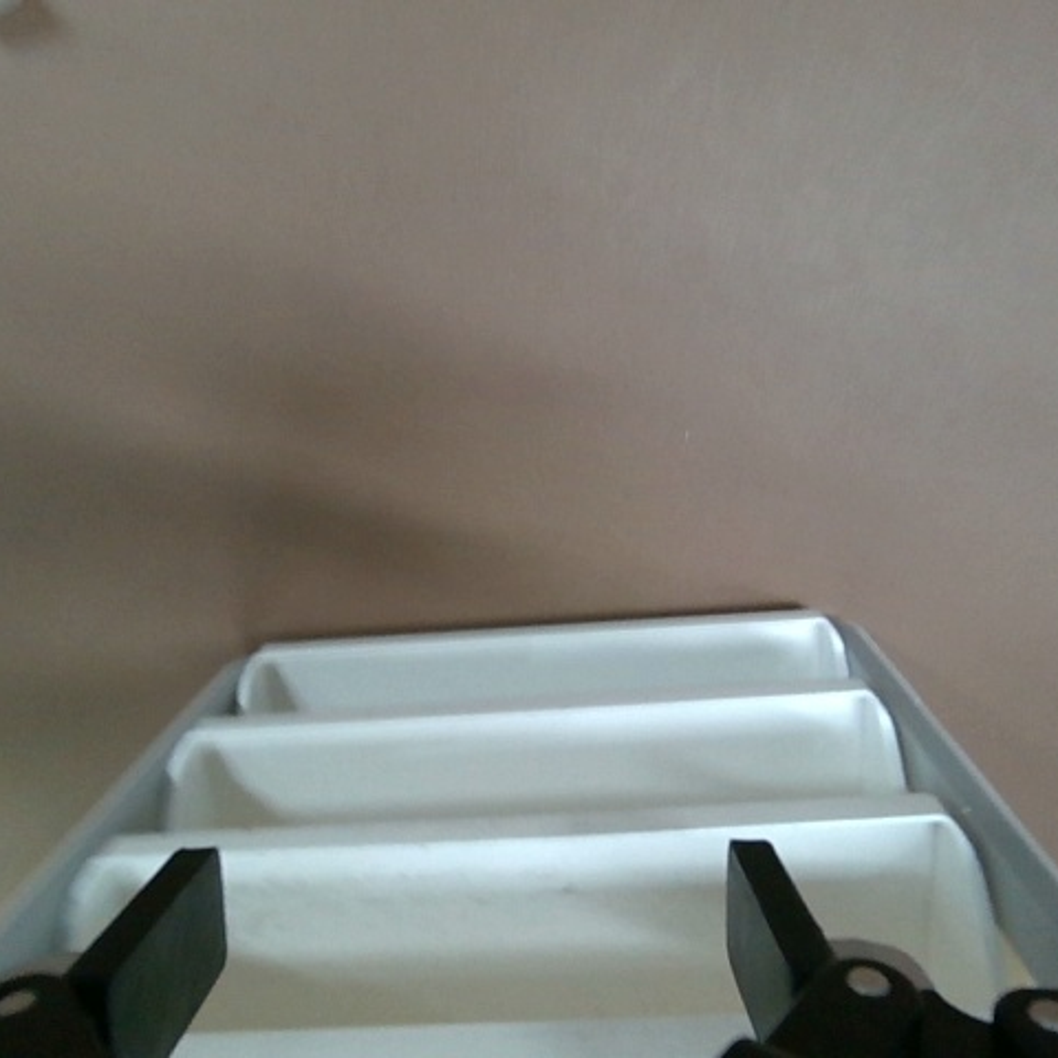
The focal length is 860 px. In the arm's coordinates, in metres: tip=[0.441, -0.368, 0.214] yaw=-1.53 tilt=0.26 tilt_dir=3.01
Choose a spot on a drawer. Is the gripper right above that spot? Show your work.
Drawer: at (527, 871)
Going straight down, the gripper lands at: (531, 513)
Gap right in the image ≈ 0.005 m
Gap up in the image ≈ -0.057 m
Image right, in the arm's axes = (cos(yaw), sin(yaw)) = (cos(-1.53), sin(-1.53)) = (0.041, -0.999)
Image up, in the arm's axes = (-sin(yaw), cos(yaw)) = (0.999, 0.041)
Move = gap right × image right + gap up × image up = 0.005 × (0.041, -0.999) + (-0.057) × (0.999, 0.041) = (-0.057, -0.007) m
New position = tip + move = (0.441, -0.368) + (-0.057, -0.007) = (0.384, -0.375) m
Length of the move = √((-0.057)² + (-0.007)²) = 0.057 m
Lined up (within 0.02 m)? 0.057 ≥ 0.02, so no
